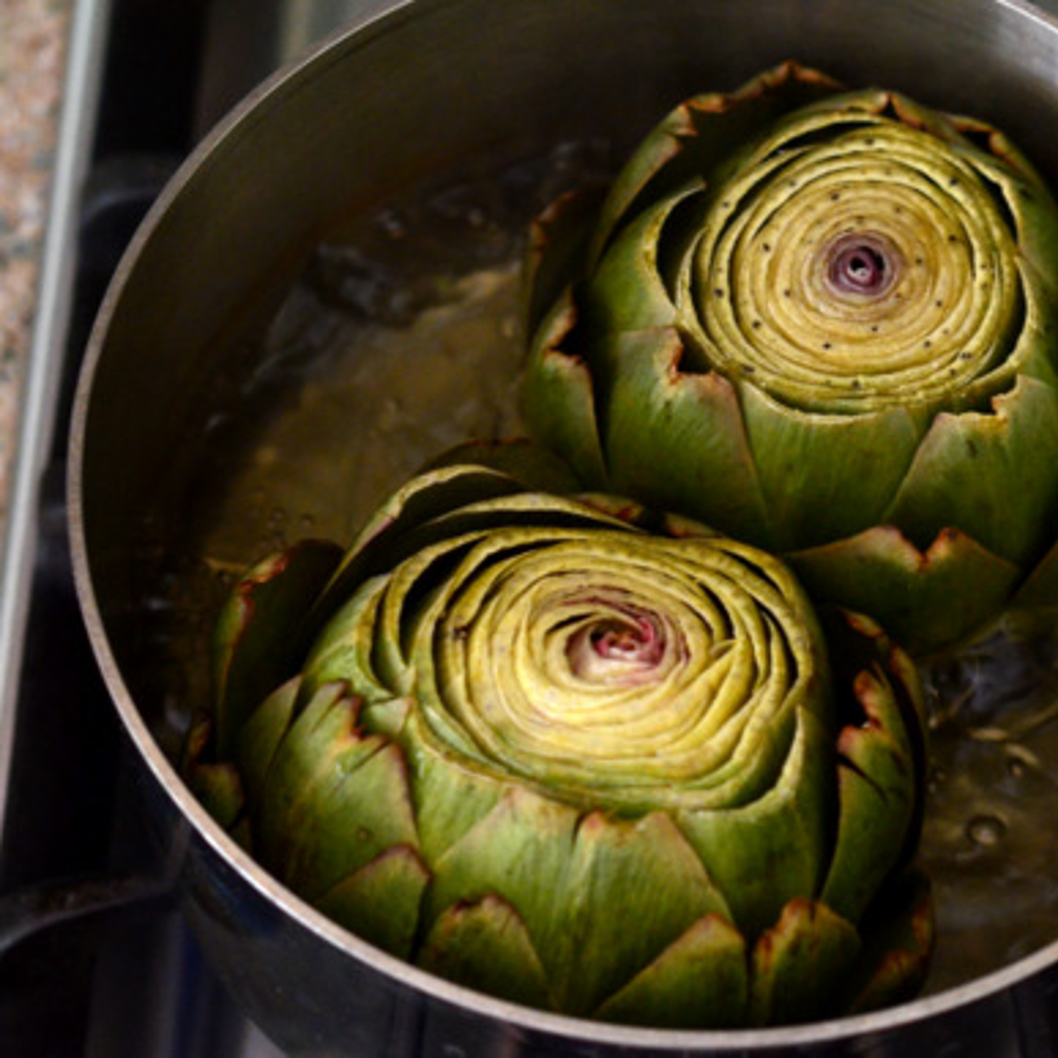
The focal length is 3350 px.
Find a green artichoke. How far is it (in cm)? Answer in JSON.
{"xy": [578, 758], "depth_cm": 50.0}
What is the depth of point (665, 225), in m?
0.556
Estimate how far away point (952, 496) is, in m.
0.536
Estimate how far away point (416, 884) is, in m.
0.496
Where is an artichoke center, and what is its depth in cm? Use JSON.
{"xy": [857, 274], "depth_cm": 54.7}
